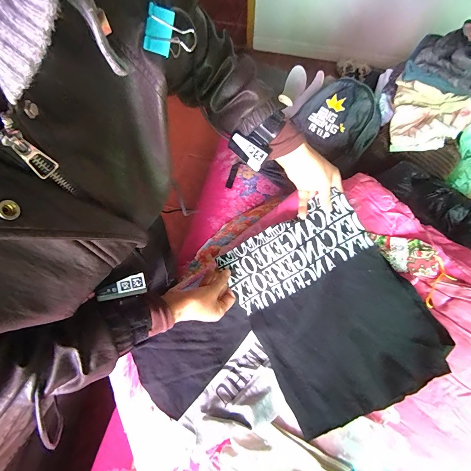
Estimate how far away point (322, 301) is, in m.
0.462
